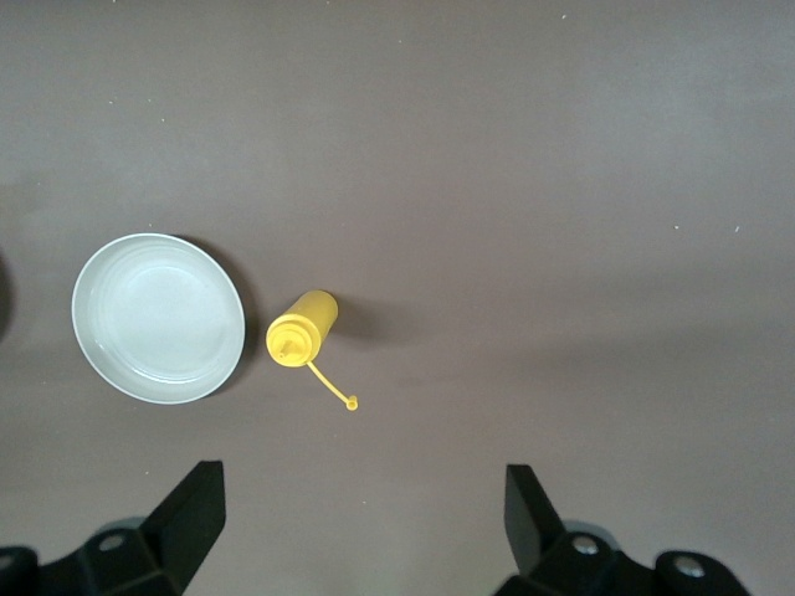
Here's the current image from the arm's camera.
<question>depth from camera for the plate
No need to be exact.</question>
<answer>Looks like 56 centimeters.</answer>
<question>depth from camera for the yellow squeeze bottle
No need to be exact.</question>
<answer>Looks like 40 centimeters.</answer>
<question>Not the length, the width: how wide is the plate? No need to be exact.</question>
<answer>It measures about 20 centimeters.</answer>
